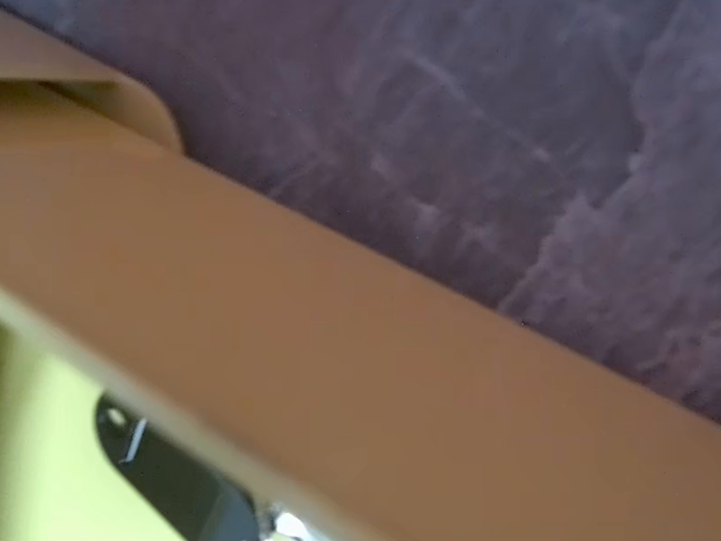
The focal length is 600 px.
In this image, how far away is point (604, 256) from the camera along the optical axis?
9.0cm

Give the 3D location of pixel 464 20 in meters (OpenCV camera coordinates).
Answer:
(0.014, -0.032, 0.092)

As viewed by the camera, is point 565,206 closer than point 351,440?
No

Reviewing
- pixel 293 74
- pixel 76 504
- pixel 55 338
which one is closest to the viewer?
pixel 55 338

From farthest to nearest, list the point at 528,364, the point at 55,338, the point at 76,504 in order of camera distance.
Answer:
the point at 76,504
the point at 528,364
the point at 55,338

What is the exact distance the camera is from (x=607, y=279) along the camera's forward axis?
0.090 metres

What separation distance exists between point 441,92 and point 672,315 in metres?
0.044

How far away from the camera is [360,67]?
0.327ft

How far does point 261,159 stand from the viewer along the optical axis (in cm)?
11.0

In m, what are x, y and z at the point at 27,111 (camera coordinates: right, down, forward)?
(-0.053, -0.023, 0.095)

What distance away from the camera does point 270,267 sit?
77 mm

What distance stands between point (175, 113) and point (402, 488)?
0.293ft

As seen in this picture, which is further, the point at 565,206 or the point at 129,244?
the point at 565,206

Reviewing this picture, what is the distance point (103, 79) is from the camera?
0.357ft

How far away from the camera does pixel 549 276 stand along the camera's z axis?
0.307ft

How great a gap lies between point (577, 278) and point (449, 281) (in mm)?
19

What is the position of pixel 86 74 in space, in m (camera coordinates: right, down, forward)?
(-0.048, -0.031, 0.107)

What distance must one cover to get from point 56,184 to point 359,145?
4.7 cm

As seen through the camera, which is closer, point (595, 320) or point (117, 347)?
point (117, 347)

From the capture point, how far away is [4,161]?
0.075 metres

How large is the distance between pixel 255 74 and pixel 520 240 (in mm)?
52

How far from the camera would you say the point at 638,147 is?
3.39 inches
